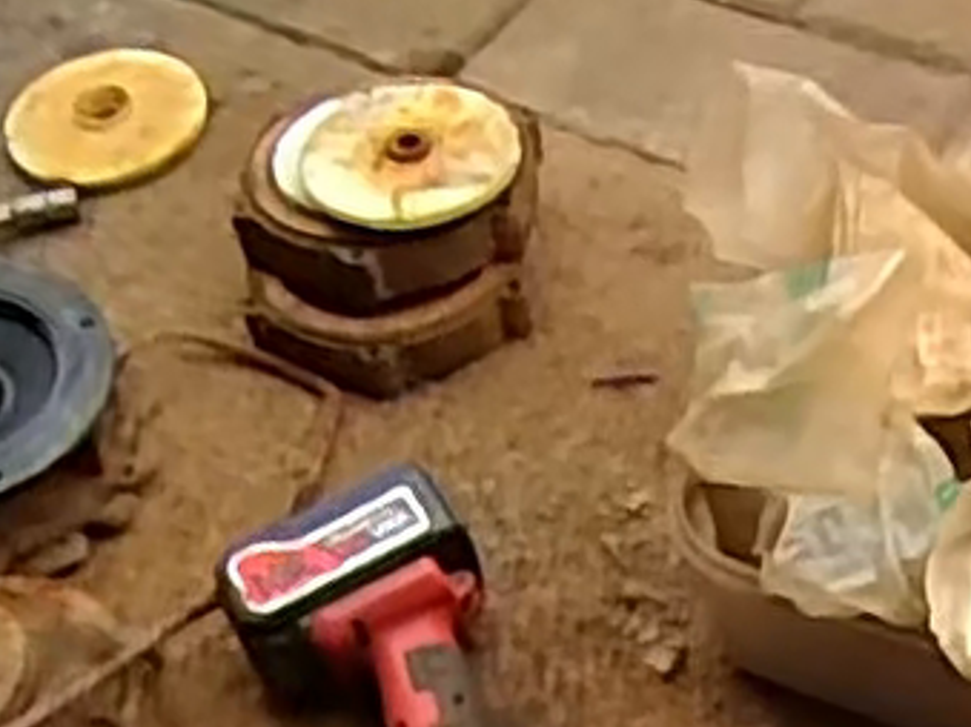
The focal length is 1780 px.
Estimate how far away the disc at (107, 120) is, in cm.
103.0
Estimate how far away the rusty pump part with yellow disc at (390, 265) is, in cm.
90.7
